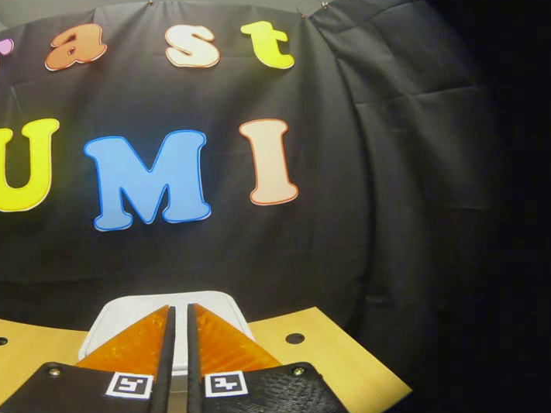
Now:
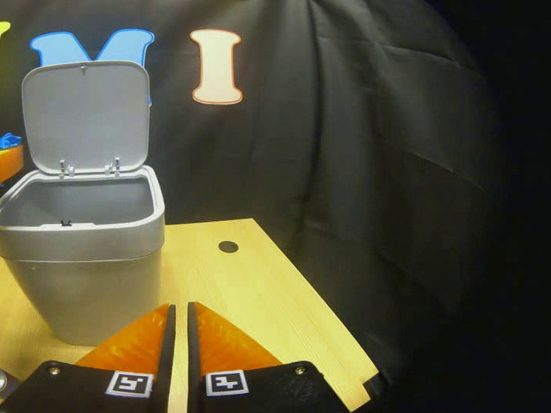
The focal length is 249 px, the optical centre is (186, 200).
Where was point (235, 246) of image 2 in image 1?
[301, 337]
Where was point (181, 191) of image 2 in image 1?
[248, 294]
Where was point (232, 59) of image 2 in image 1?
[282, 151]
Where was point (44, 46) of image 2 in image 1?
[99, 153]
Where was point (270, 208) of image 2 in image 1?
[332, 295]
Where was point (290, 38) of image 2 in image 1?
[330, 116]
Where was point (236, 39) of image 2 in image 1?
[283, 126]
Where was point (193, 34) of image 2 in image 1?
[242, 128]
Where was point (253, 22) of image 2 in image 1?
[294, 101]
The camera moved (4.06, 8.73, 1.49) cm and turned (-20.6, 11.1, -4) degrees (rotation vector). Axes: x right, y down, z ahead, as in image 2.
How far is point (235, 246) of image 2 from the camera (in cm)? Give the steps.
In image 1: (301, 337)
Lens distortion: too large to triangulate
Depth ≈ 67.9 cm
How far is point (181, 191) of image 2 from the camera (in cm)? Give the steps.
In image 1: (248, 294)
Lens distortion: too large to triangulate
Depth ≈ 77.5 cm
